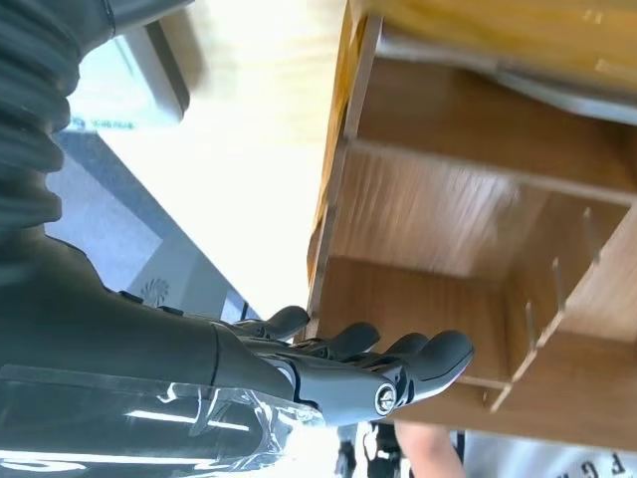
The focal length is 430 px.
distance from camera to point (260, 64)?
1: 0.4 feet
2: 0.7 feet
2
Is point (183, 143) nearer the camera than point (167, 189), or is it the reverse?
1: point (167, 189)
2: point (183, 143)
2
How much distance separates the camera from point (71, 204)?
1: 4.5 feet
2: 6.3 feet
2
